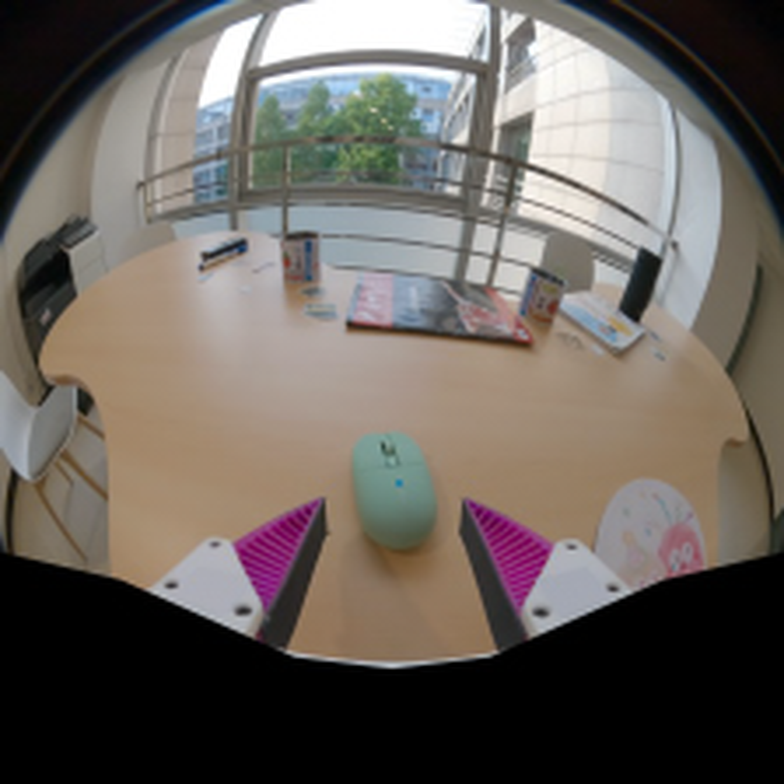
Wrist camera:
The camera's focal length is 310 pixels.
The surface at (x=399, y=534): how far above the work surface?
approx. 30mm
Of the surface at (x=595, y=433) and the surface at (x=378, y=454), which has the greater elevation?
the surface at (x=378, y=454)
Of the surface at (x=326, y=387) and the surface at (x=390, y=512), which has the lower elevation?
the surface at (x=326, y=387)
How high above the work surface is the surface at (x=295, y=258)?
approx. 45mm
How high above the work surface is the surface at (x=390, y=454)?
approx. 36mm
